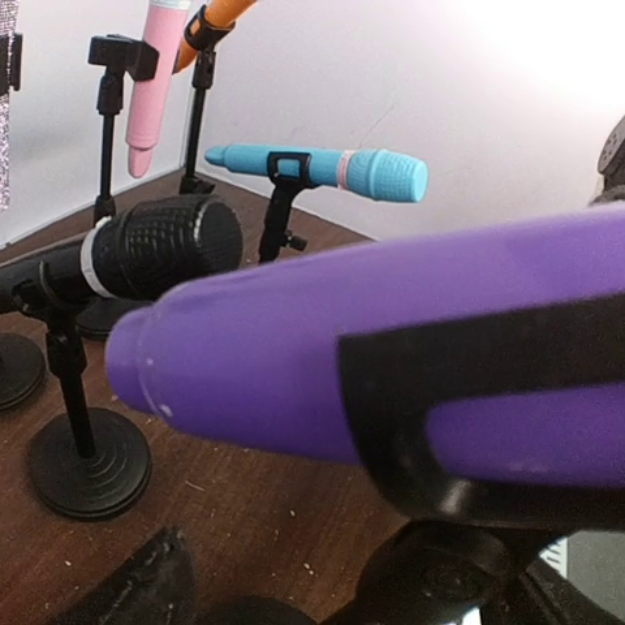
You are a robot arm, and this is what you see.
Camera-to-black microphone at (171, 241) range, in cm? About 15.6 centimeters.
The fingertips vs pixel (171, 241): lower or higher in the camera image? The fingertips are lower in the camera image.
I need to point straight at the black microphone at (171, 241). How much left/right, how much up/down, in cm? Shift it 6.3 centimeters left and 5.1 centimeters up.
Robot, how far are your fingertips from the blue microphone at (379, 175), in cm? Around 30.2 centimeters, I'd say.
